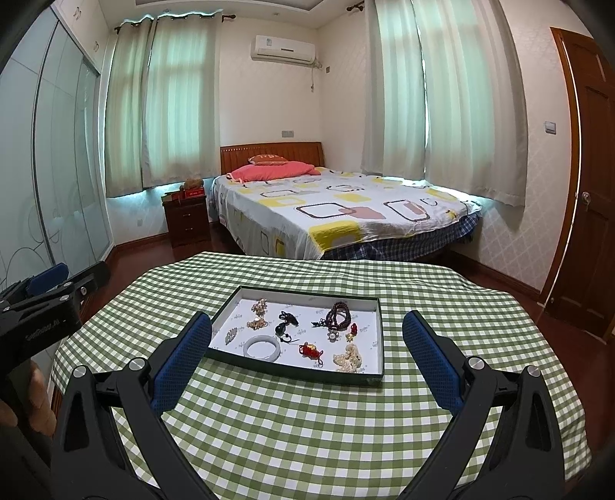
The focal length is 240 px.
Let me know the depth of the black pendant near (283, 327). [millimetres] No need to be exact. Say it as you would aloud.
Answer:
Four hundred fifty-eight millimetres.
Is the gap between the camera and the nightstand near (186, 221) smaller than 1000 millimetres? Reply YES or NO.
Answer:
NO.
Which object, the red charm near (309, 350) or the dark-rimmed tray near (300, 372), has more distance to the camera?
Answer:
The red charm.
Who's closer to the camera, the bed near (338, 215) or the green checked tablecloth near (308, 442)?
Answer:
The green checked tablecloth.
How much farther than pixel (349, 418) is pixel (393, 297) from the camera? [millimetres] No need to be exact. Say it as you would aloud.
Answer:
Two hundred seventy-three millimetres.
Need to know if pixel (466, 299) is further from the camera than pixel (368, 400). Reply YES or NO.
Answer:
YES.
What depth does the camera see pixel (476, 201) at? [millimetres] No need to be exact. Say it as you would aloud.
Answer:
One thousand four hundred fifty-nine millimetres.
